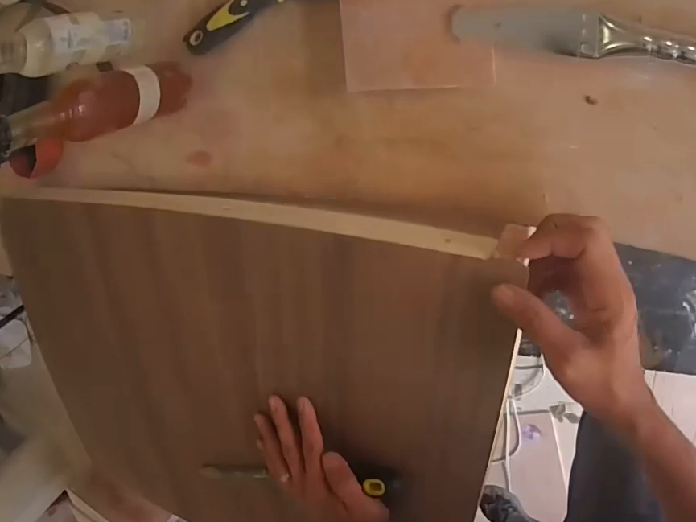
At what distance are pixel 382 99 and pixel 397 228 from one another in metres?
0.11

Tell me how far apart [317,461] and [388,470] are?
7.5cm

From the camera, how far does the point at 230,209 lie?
419 mm

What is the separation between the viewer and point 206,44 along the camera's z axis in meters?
0.40

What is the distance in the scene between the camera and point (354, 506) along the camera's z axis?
422 mm

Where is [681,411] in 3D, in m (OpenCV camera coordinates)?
(0.920, 0.391, 1.091)

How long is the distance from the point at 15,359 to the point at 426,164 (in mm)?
2794

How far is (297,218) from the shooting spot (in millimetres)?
387

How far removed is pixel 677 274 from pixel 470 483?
462 millimetres

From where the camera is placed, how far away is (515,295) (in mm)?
312

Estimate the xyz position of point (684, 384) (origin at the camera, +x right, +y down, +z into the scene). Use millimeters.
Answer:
(898, 306, 1068)

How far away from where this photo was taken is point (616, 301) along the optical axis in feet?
0.92

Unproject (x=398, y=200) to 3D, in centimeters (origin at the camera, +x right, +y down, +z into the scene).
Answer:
(4.2, -5.2, 42.0)

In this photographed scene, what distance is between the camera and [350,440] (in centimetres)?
46.2

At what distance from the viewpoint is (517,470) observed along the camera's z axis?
1402 millimetres

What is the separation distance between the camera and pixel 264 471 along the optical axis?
0.52m
